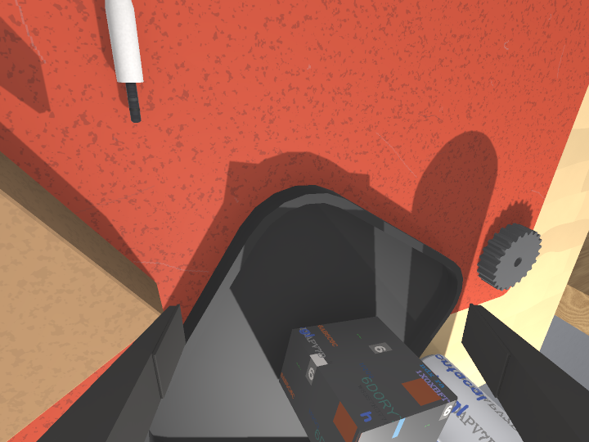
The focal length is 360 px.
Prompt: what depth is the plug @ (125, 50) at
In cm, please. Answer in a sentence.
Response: I'd say 11.9 centimeters.

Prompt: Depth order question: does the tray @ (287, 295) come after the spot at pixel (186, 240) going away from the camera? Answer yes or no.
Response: Yes

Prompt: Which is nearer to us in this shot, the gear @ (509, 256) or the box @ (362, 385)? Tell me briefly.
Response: Looks like the box.

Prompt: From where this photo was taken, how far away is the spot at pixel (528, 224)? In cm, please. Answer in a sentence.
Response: I'd say 29.5 centimeters.

